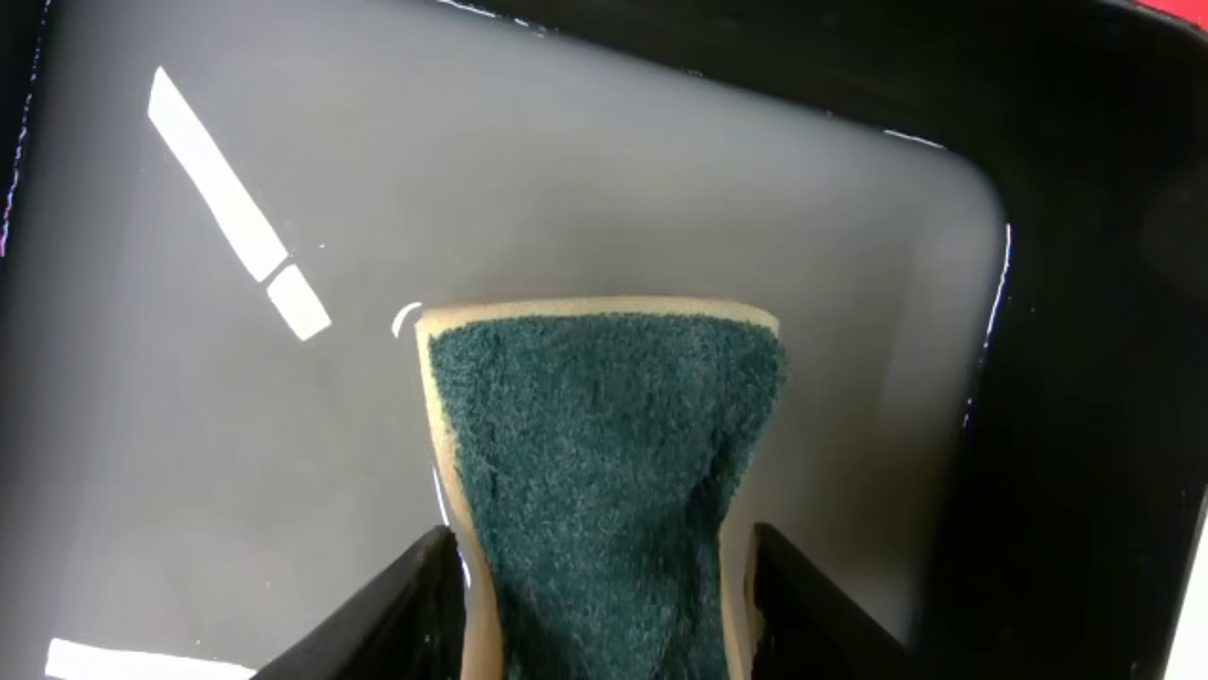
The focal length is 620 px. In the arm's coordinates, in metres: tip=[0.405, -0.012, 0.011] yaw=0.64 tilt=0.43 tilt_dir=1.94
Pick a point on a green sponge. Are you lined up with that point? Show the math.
Green sponge: at (606, 405)
Spot straight below the gripper: (598, 558)
Offset right in the picture ≈ -0.001 m
Offset up in the picture ≈ 0.026 m
Picture right, in the arm's axes = (cos(yaw), sin(yaw)) = (cos(0.64), sin(0.64)) = (0.802, 0.597)
Picture up, in the arm's axes = (-sin(yaw), cos(yaw)) = (-0.597, 0.802)
Move = offset right × picture right + offset up × picture up = -0.001 × (0.802, 0.597) + 0.026 × (-0.597, 0.802) = (-0.016, 0.020) m
Target = tip + move = (0.405, -0.012) + (-0.016, 0.020) = (0.389, 0.008) m
Length of the move = √((-0.016)² + 0.020²) = 0.026 m
Lined up (within 0.02 m)? 0.026 ≥ 0.02, so no
